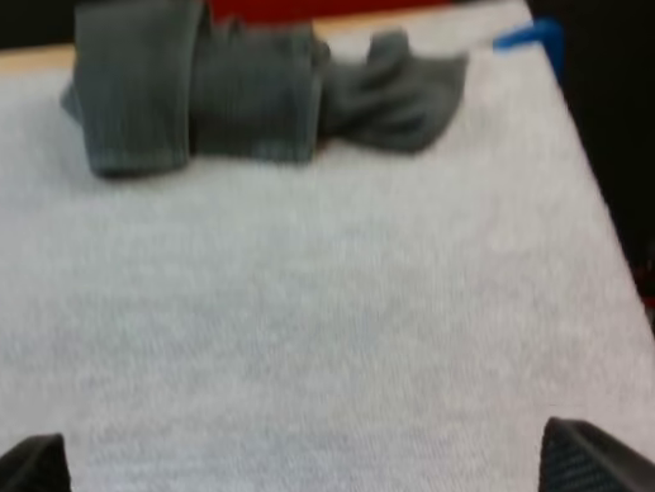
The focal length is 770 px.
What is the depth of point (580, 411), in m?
0.362
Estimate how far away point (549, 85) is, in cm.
55.1
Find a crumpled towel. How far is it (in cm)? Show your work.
Position in the image: (250, 83)
Opposite edges: (70, 87), (463, 87)
Size in pixels = 463 − 70 = 393 px
Actual size ≈ 28.0 cm
Distance = focal length × actual size / size in pixels = 770 × 28.0 / 393 = 54.9 cm
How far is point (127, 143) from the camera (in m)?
0.540
